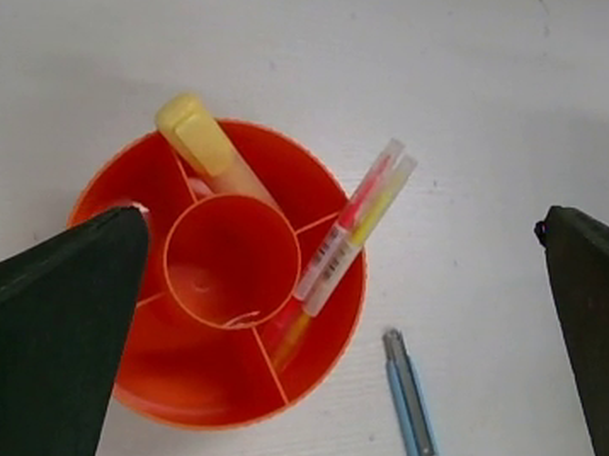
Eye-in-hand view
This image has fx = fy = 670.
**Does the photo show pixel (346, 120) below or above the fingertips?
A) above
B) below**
A

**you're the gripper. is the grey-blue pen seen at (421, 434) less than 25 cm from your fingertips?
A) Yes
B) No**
B

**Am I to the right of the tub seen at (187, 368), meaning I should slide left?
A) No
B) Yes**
B

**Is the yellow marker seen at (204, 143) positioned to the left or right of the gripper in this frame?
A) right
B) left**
B

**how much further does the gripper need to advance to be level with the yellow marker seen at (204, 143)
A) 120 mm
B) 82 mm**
A

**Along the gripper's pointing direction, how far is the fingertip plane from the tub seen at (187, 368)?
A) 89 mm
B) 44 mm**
B

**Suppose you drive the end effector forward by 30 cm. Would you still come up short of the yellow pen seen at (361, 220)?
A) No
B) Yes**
A

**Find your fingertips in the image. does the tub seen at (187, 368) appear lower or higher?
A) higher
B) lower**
B

